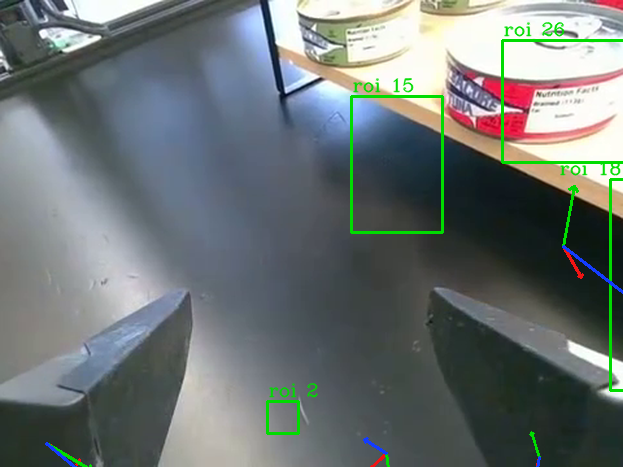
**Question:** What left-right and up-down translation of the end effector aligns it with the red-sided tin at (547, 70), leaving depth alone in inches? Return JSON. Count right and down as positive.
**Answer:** {"right_in": 4.3, "down_in": -2.3}

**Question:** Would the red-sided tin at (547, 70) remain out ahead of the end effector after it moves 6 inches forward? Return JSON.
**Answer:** {"result": false}

